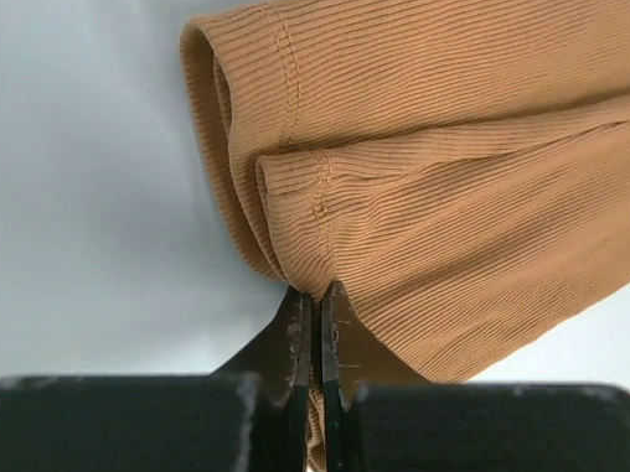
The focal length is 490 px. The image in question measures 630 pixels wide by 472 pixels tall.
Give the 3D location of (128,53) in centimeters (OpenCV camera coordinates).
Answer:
(-4.1, -4.1, 10.8)

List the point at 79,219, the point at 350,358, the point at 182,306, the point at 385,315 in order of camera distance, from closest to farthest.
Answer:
the point at 350,358
the point at 79,219
the point at 182,306
the point at 385,315

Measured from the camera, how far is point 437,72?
0.462 feet

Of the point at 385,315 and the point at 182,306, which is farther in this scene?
the point at 385,315

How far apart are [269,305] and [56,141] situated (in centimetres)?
7.3

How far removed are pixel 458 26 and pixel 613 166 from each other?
0.11 metres

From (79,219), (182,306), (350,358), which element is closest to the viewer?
(350,358)

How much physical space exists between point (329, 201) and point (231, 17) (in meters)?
0.05

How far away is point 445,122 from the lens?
0.500 ft

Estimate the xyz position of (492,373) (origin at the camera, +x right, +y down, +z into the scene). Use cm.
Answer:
(8.2, 6.3, 22.0)

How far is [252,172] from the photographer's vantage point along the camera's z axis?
4.89 inches

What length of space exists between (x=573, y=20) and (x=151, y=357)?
17.0 centimetres

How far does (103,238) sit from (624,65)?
7.55 inches

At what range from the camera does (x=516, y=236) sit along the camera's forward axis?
183mm

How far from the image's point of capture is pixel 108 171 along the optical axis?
114 millimetres

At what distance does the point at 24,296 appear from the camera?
115 millimetres

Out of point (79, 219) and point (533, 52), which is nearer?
point (79, 219)

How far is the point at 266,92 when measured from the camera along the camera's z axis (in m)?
0.11

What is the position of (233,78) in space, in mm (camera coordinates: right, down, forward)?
(-18, -35, 108)

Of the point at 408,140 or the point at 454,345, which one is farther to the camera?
the point at 454,345

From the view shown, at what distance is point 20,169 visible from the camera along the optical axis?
106 millimetres

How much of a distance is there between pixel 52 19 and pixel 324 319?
0.09m

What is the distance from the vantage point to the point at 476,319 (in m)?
0.19
